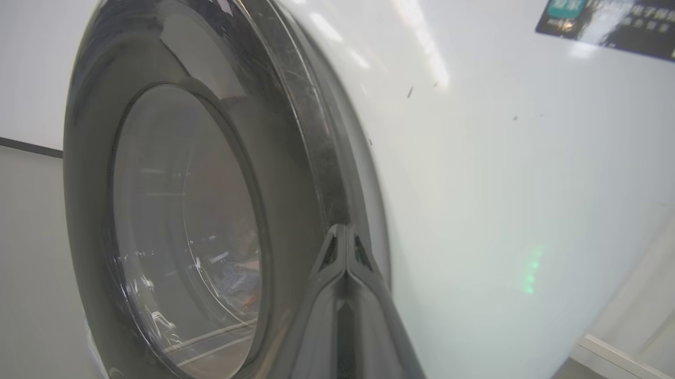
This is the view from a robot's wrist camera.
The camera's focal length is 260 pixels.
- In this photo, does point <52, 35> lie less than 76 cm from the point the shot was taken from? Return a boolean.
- False
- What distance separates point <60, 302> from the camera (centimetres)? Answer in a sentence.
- The distance between the camera and point <60, 302> comes out to 57.1 cm.
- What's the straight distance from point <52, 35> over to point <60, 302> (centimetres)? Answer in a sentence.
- The vector from point <52, 35> to point <60, 302> has a length of 109.4 cm.
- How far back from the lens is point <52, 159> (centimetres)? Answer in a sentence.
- As far as I can tell, point <52, 159> is 110.6 cm from the camera.
